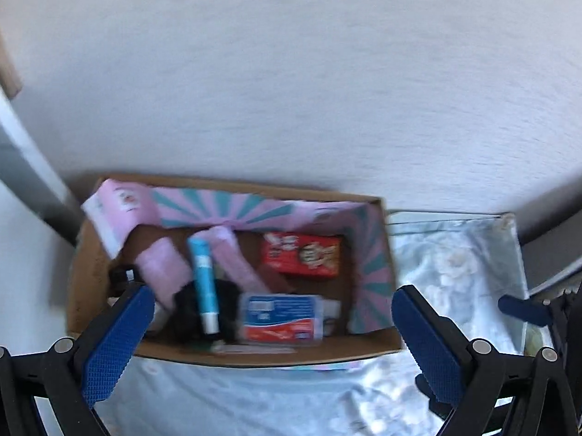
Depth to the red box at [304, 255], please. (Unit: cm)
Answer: ~34.1 centimetres
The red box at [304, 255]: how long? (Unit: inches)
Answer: ~3.8 inches
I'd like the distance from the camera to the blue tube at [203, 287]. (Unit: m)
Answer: ~0.282 metres
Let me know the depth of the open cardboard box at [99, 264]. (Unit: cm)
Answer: ~27.7 centimetres
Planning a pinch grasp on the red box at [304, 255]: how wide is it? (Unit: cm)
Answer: ~5.1 centimetres
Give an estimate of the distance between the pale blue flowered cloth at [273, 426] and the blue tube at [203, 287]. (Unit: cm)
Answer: ~19.4 centimetres
